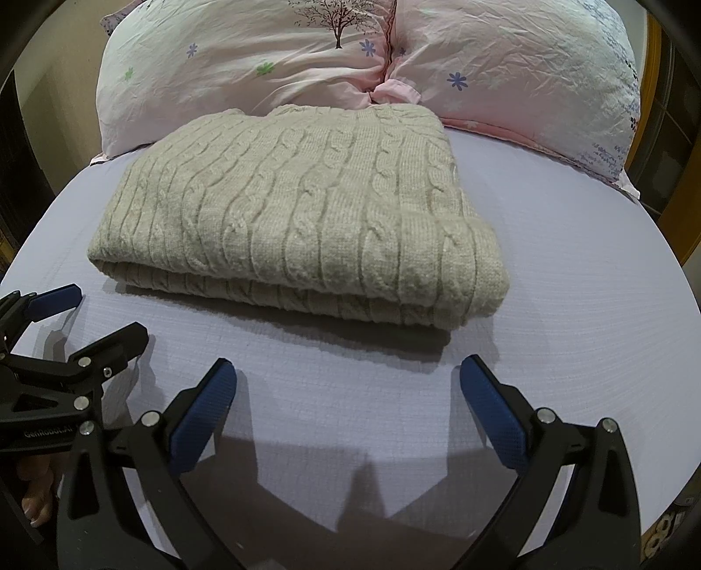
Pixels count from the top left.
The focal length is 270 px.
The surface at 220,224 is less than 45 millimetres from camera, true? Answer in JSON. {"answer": false}
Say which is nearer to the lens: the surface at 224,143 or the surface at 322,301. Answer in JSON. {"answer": "surface at 322,301"}
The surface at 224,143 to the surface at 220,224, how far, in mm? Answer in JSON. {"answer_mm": 77}
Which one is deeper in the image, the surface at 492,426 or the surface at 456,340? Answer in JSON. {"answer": "surface at 456,340"}
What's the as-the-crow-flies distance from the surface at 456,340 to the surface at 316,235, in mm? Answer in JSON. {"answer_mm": 81}
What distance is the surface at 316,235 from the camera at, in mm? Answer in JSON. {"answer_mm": 98}
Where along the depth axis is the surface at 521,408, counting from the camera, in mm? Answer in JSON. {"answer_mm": 67}
